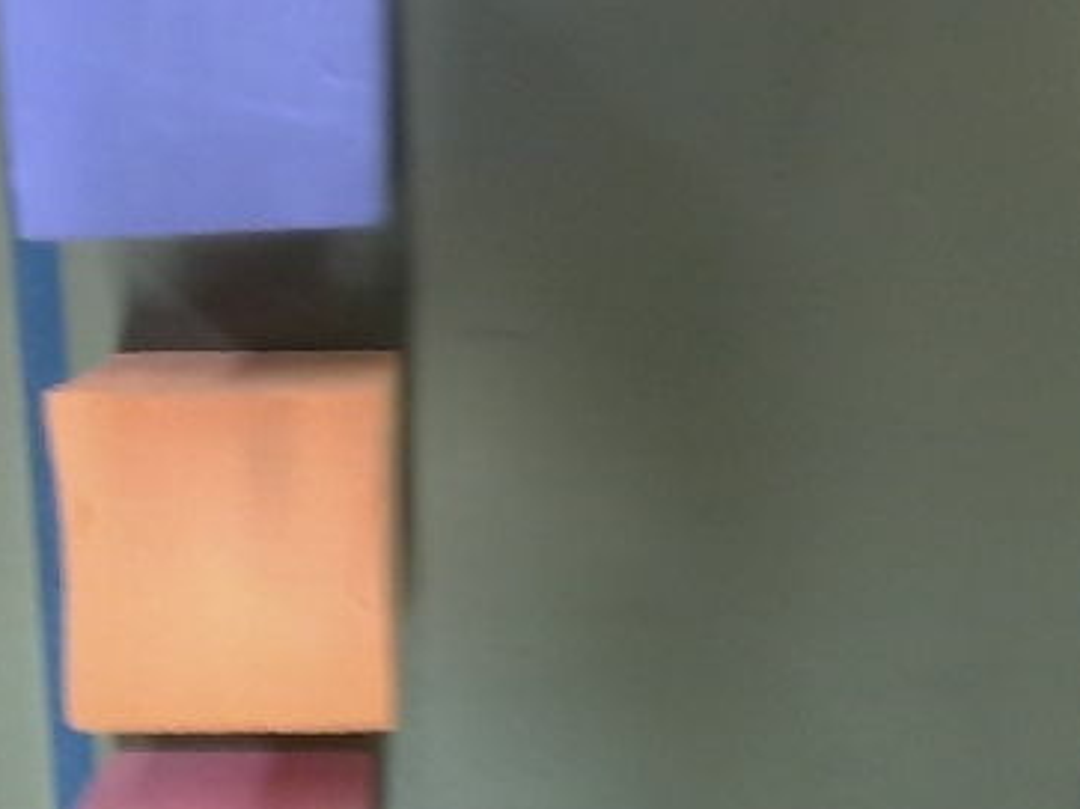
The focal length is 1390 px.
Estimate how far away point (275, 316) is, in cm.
29.3
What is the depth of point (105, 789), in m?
0.293
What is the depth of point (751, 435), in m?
0.301
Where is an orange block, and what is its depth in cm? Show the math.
Location: (227, 480)
Edges: (63, 542), (394, 542)
Span in the image = 394 - 63 = 331 px
Physical span: about 5.8 cm
Depth = focal length * physical span / span in the image = 1390 * 5.8 / 331 = 24.4 cm
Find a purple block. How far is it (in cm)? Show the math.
Location: (188, 1)
Edges: (0, 47), (384, 40)
Span in the image = sqrt((384 - 0)^2 + (47 - 40)^2) = 384 px
Physical span: about 6.2 cm
Depth = focal length * physical span / span in the image = 1390 * 6.2 / 384 = 22.4 cm
